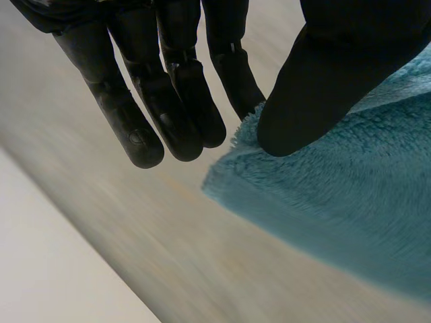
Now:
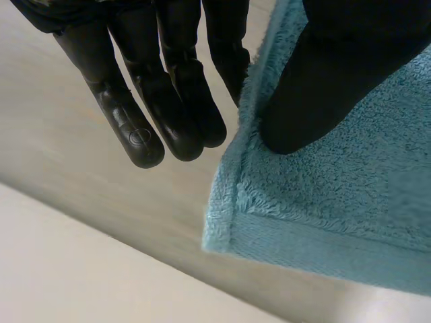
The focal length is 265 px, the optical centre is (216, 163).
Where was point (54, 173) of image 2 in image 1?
[122, 230]
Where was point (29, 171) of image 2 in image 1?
[102, 223]
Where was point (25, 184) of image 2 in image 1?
[95, 234]
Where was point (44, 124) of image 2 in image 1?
[128, 182]
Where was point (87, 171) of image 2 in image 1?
[152, 237]
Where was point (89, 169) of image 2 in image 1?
[155, 236]
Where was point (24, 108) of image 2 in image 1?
[116, 164]
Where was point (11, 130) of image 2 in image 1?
[99, 181]
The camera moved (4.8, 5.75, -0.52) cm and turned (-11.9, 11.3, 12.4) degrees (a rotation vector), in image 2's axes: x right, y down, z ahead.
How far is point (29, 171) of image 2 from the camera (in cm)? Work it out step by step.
In image 1: (102, 223)
Lens distortion: small
Without the rotation = (102, 223) rotated by (11.9, -11.3, -12.4) degrees = (51, 201)
Parallax in y = 201 - 171 = 30 px
Pixels from centre = 201 - 163 = 38 px
Depth = (focal length * move down - pixels from centre * move ahead) / parallax = (265 * 5.75 - 38 * (-0.52)) / 30 = (1523.75 - (-19.76)) / 30 = 1543.51 / 30 = 51.5 cm
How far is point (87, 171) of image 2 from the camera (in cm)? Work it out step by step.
In image 1: (152, 237)
Lens distortion: small
Without the rotation = (152, 237) rotated by (11.9, -11.3, -12.4) degrees = (110, 201)
Parallax in y = 201 - 171 = 30 px
Pixels from centre = 201 - 163 = 38 px
Depth = (focal length * move down - pixels from centre * move ahead) / parallax = (265 * 5.75 - 38 * (-0.52)) / 30 = (1523.75 - (-19.76)) / 30 = 1543.51 / 30 = 51.5 cm
